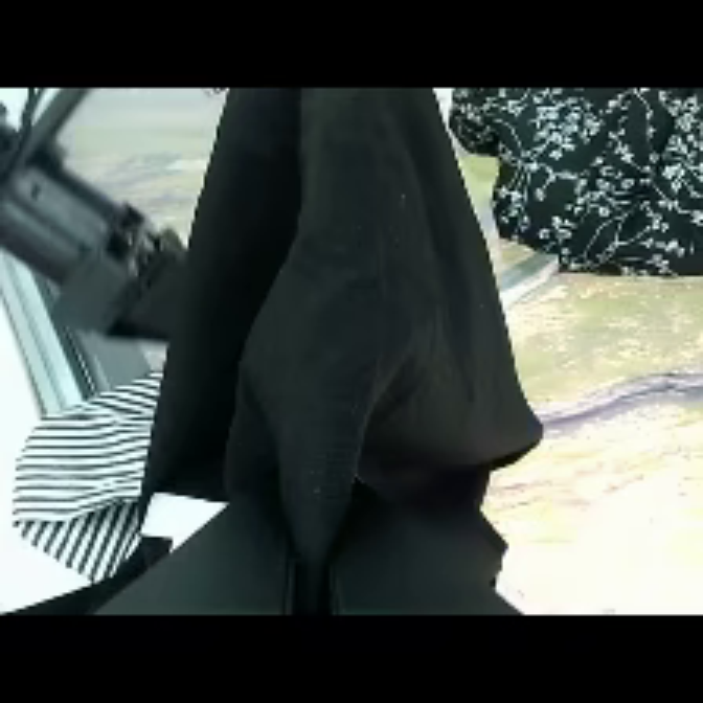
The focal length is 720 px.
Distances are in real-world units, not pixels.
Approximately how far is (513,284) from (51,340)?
1.508 feet

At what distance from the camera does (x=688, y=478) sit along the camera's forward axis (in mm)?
461

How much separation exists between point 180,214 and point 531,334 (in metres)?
0.405

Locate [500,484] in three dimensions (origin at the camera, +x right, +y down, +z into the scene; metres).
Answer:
(0.136, 0.066, 0.499)

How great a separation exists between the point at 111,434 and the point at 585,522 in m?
0.331

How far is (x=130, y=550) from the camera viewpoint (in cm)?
47.8

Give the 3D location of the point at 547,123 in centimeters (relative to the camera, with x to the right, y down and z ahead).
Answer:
(20.0, -22.0, 59.6)

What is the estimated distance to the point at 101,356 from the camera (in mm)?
704

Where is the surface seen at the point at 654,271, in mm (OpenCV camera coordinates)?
(263, -89, 544)

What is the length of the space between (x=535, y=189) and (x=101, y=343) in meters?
0.426

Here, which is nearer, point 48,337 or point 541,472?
point 541,472

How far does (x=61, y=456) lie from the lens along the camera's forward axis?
1.701ft

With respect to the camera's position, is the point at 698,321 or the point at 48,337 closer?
the point at 698,321

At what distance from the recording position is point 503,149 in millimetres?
602

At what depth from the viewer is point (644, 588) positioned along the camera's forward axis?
1.426ft

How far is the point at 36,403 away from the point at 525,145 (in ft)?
1.647

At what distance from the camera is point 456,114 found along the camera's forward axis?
2.271 feet

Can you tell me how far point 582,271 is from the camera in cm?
56.6

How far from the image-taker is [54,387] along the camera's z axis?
27.63 inches

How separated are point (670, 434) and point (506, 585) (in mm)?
150

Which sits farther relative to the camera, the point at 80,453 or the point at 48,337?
the point at 48,337
